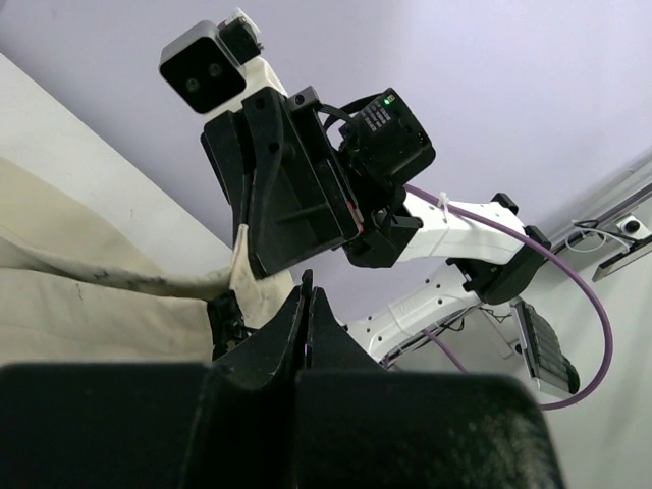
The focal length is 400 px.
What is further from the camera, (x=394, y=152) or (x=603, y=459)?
(x=603, y=459)

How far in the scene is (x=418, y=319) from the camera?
1.798 ft

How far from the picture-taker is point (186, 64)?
0.240 meters

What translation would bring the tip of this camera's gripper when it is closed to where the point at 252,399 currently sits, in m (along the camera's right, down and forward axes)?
(-0.002, -0.001, -0.106)

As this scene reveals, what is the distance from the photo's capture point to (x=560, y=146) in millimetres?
775

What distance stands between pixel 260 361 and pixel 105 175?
68.0 cm

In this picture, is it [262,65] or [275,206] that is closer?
[275,206]

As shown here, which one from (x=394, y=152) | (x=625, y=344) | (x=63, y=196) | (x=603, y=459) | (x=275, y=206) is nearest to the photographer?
(x=275, y=206)

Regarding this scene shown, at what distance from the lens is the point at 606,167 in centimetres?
80.2

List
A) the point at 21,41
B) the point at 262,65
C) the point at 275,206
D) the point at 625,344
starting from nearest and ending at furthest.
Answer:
1. the point at 275,206
2. the point at 262,65
3. the point at 21,41
4. the point at 625,344

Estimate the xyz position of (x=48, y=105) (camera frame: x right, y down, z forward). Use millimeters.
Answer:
(-452, -232, 646)

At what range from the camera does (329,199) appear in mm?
236

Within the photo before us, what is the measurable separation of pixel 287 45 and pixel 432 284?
455mm

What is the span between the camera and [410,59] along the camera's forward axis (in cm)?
68.0

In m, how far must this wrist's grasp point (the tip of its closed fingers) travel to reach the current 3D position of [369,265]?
0.227

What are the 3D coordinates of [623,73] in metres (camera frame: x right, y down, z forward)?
(0.542, -0.314, 0.714)

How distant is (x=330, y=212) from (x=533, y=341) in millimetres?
669

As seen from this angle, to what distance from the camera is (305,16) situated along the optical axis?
64.0 cm

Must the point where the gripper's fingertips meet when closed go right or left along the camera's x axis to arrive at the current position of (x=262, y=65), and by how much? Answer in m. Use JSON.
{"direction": "left", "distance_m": 0.035}

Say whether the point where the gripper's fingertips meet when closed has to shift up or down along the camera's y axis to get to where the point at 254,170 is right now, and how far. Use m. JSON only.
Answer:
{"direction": "up", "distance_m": 0.059}

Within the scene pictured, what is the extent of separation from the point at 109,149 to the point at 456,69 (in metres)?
0.628

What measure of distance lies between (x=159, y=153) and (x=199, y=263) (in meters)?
0.229

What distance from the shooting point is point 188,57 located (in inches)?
9.34

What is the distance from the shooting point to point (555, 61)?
69.7 cm

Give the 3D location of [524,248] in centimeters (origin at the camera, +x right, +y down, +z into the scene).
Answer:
(24.0, 0.1, 47.7)

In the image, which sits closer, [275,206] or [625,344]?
[275,206]

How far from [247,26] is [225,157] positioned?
0.289 ft
